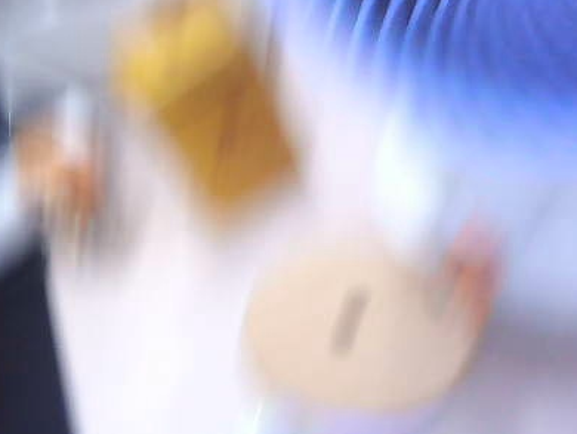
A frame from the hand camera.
What's the distance from my viewpoint to the mug @ [360, 345] in millimetres? A rough figure will do. Digits only.
294
What's the distance from my viewpoint to point [441, 366] in millimetres? A rough figure will do. Digits only.
278
What's the distance from my viewpoint to point [327, 184] in millimetres? A rough figure will do. Digits only.
476
What's the distance from my viewpoint to point [203, 234] in millimetres? A rough figure will do. Digits only.
478
What's the distance from my viewpoint to point [539, 82] in millimetres? A rough figure will do. Digits only.
237
